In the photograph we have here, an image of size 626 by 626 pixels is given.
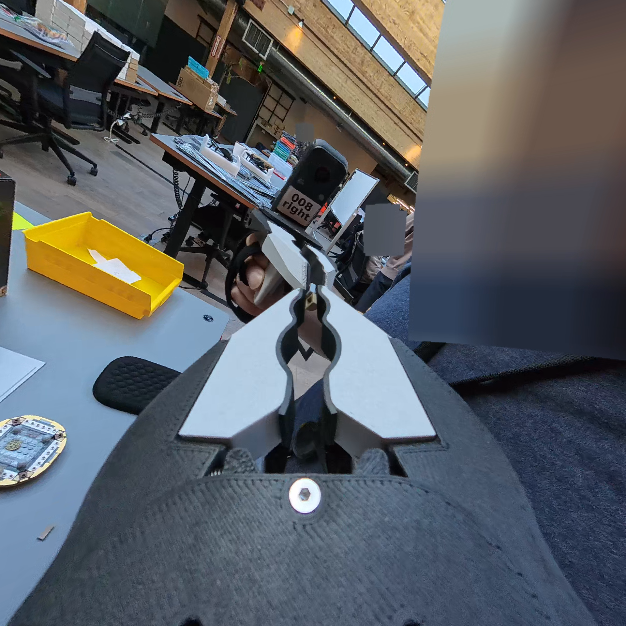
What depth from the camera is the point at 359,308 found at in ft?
5.417

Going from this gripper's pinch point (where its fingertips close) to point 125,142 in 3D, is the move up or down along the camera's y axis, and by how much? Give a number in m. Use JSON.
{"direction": "up", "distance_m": 2.193}

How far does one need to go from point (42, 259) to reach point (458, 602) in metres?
0.887

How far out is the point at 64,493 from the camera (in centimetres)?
40.5

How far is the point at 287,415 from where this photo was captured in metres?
0.073

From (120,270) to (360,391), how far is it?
92.0 cm

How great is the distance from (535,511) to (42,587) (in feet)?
0.608

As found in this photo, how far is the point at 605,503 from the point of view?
12.0cm

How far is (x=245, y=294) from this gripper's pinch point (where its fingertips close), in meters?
0.123

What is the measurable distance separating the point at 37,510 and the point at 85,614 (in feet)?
1.813

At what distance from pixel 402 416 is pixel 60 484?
1.933 ft

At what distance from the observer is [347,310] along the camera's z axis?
0.366 feet

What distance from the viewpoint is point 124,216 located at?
221.3cm

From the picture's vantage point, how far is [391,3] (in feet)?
10.178

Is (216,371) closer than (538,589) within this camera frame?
No

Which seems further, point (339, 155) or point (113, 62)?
point (113, 62)

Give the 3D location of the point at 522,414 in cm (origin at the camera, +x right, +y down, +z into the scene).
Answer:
(12.4, 6.0, 15.5)

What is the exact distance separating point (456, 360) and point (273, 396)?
0.569ft

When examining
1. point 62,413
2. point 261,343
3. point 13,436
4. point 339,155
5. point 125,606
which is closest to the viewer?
point 125,606

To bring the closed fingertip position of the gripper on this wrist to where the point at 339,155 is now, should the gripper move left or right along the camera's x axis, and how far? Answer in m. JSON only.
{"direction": "right", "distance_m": 0.027}

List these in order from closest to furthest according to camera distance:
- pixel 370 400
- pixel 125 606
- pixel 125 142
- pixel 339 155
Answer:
1. pixel 125 606
2. pixel 370 400
3. pixel 339 155
4. pixel 125 142

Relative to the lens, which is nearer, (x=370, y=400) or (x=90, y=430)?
(x=370, y=400)

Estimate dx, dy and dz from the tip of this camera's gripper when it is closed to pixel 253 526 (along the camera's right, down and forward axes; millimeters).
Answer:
(-10, 52, -106)

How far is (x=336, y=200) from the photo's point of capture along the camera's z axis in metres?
3.579

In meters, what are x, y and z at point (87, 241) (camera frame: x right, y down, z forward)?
(-0.667, -0.211, 0.777)

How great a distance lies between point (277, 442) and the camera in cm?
7.7

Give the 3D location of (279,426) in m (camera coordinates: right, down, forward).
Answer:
(-0.009, 0.031, 0.071)
